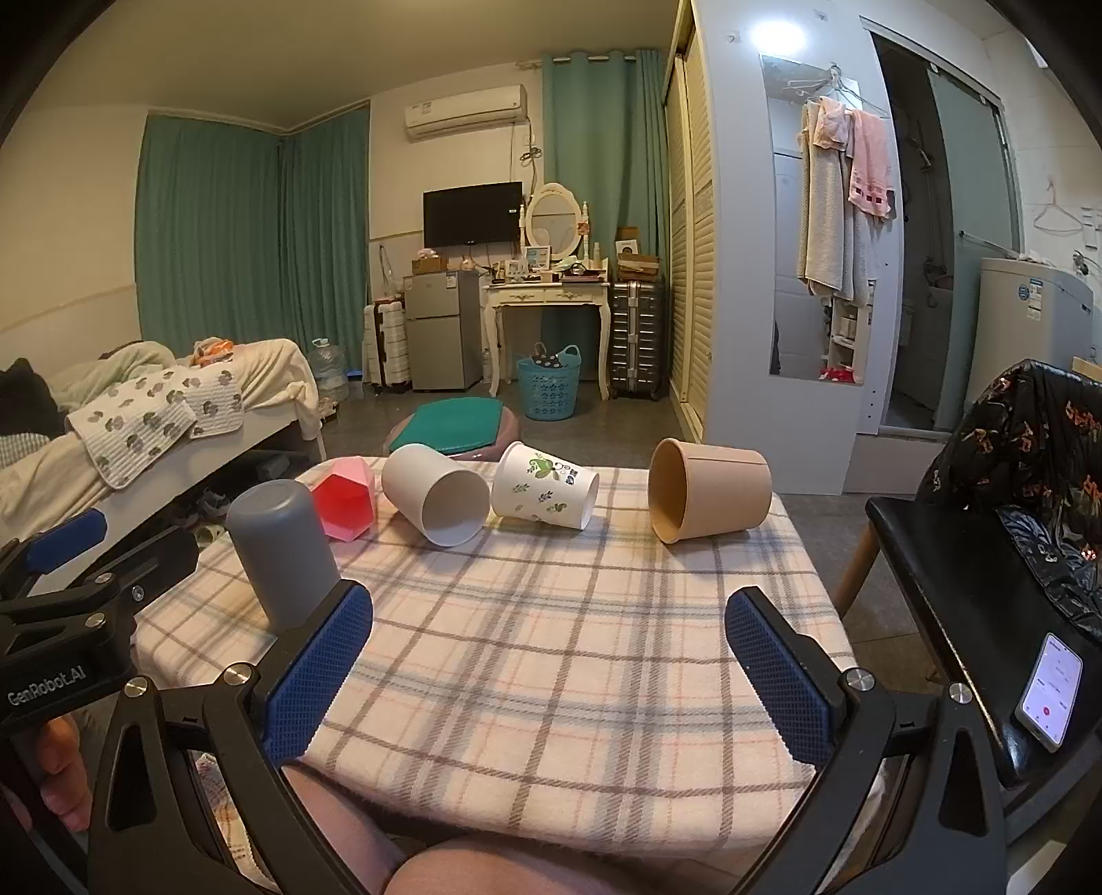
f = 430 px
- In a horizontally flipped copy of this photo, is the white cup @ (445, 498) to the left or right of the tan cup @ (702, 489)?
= right
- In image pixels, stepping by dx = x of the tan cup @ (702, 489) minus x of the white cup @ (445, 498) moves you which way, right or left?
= right
